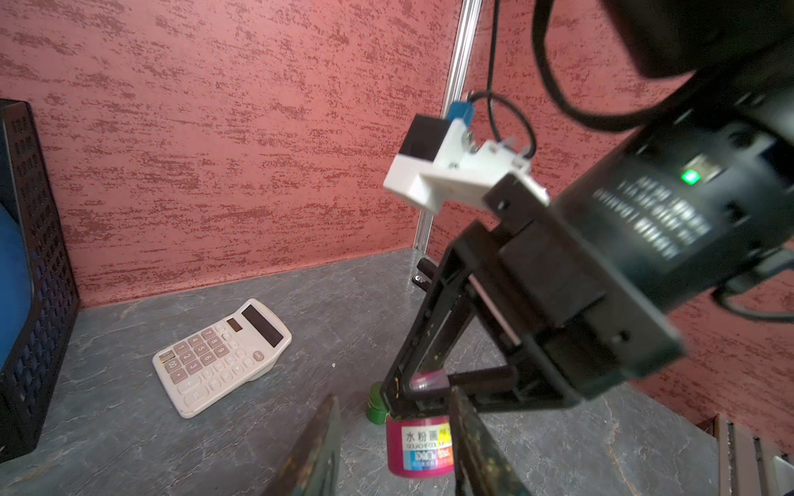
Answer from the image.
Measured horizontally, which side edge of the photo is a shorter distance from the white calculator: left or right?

left

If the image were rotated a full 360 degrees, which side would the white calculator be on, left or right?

left

